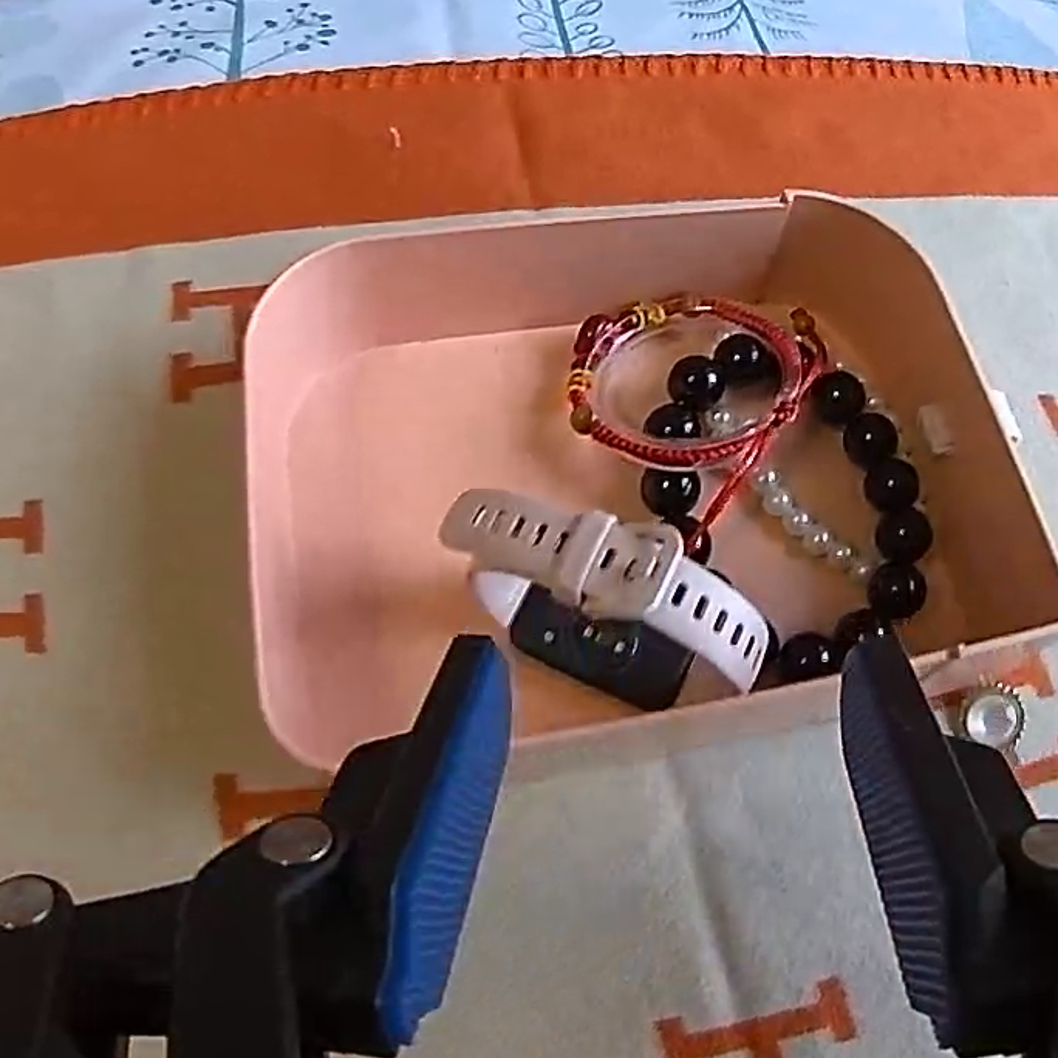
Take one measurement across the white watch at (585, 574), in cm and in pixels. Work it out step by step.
True size ≈ 7.1 cm
Endpoints: (440, 533), (767, 626)
Apparent size = √((767 - 440)² + (626 - 533)²) = 340 px
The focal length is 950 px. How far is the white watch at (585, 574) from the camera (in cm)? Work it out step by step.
Depth = focal length · true size / apparent size = 950 · 7.1 / 340 = 19.8 cm
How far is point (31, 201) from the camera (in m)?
0.271
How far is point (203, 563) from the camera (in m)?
0.224
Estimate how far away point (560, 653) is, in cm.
21.5
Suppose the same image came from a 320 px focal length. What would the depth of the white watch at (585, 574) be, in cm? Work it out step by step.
Depth = focal length · true size / apparent size = 320 · 7.1 / 340 = 6.7 cm
